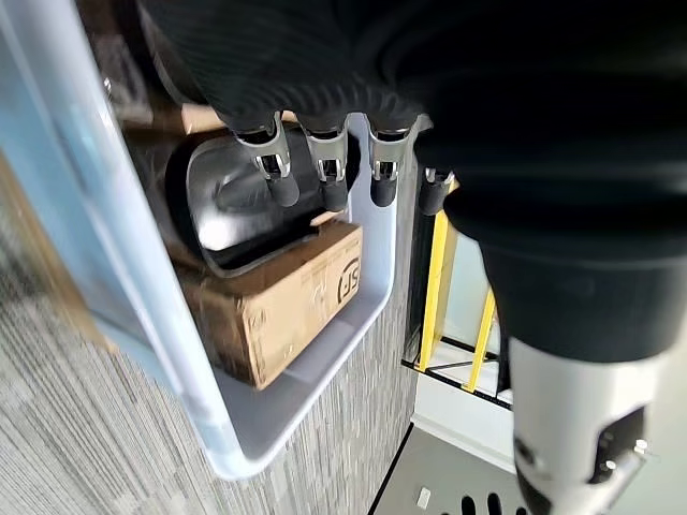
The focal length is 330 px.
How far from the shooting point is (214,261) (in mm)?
376

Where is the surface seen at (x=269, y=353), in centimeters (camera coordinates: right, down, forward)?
(-9.6, 9.1, 39.8)

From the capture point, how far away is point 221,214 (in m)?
0.378

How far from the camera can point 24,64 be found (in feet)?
0.534

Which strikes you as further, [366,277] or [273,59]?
[366,277]

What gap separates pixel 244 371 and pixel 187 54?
0.364 m

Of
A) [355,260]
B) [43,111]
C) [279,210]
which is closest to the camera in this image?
[43,111]

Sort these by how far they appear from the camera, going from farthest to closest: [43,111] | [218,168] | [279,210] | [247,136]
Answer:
[279,210] > [218,168] > [43,111] > [247,136]

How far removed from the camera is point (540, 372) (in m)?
0.063

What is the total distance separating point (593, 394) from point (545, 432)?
13 mm

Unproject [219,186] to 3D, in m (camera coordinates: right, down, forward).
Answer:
(-0.144, -0.100, 0.370)

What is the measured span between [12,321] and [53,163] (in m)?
0.503

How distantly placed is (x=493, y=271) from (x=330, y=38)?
5.2 centimetres

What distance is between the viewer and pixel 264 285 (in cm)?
37.8

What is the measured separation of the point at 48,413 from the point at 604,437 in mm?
843

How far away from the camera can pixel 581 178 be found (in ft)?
0.155

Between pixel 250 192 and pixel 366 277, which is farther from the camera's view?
pixel 366 277

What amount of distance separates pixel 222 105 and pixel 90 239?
0.752ft

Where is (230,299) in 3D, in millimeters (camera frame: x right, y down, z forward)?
(-126, 24, 351)

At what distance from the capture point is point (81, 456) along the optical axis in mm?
677

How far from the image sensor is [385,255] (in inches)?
22.82

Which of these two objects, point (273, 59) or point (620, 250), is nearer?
point (620, 250)

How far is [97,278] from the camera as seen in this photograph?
0.293 meters
